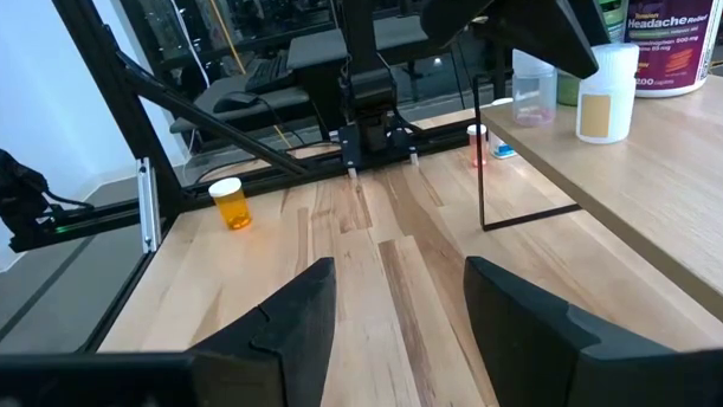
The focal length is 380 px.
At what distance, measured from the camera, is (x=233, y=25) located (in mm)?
3478

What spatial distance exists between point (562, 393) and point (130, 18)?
4131 mm

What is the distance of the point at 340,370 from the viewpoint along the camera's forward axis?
0.328 meters

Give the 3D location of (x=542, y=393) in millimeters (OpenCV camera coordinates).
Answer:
(32, 34, 66)

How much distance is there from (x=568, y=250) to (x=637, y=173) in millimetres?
189

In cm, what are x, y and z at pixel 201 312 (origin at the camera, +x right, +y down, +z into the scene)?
(-17.9, 12.3, 43.2)

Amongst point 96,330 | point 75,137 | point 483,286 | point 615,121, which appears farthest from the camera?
point 75,137

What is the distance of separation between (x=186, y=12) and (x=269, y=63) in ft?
8.487

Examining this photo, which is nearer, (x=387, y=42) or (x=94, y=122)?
(x=387, y=42)

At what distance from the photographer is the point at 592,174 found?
239 millimetres

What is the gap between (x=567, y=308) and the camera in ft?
0.236

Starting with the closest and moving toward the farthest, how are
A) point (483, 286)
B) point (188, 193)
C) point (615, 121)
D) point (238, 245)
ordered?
point (483, 286) → point (615, 121) → point (238, 245) → point (188, 193)

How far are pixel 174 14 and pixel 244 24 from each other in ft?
1.923

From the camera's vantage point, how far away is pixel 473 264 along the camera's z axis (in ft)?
0.331

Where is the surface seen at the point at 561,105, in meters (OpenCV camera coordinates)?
(0.180, -0.088, 0.341)

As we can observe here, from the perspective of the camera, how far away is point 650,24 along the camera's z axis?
11.49 inches

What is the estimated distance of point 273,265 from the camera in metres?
0.485

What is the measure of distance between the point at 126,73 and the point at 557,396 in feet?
2.197

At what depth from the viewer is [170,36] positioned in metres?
3.447

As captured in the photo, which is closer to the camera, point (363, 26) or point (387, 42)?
point (363, 26)

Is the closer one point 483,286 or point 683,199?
point 483,286

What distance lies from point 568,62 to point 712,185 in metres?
0.106

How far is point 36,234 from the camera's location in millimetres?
661
